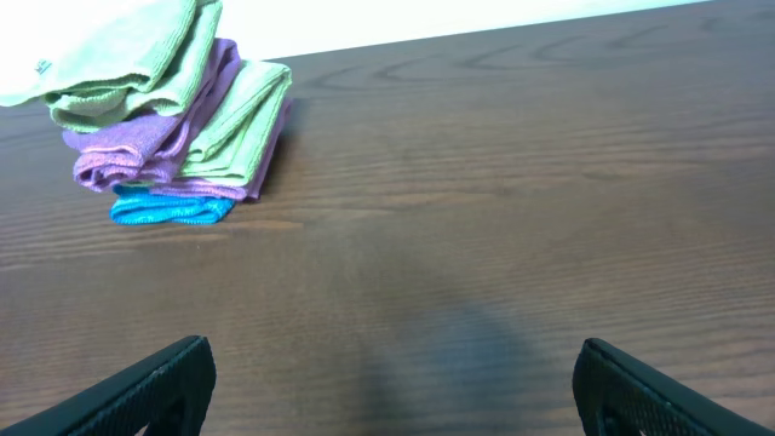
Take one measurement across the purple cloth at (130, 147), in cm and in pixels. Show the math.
Physical size ≈ 13.4 cm
Edges: (76, 181), (228, 88)
Apparent size = √((228 − 76)² + (181 − 88)²) = 178 px
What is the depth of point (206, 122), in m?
0.316
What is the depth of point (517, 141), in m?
0.377
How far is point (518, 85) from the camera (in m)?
0.452
